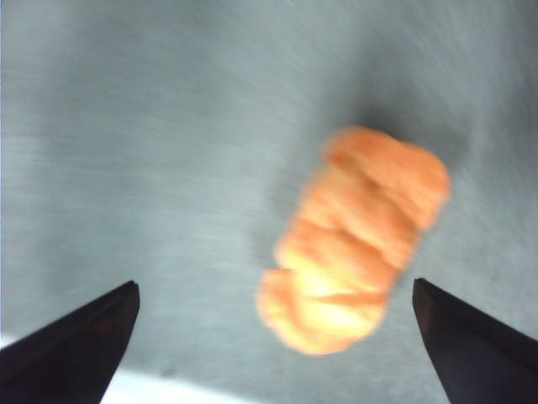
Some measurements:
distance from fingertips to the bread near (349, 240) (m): 0.05
